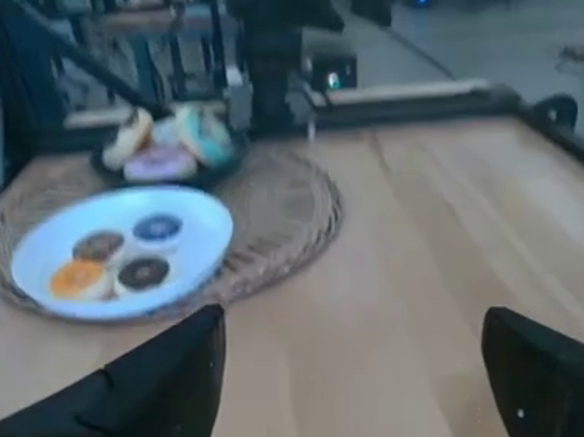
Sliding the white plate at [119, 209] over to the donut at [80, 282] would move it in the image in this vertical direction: down.
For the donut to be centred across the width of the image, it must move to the right.
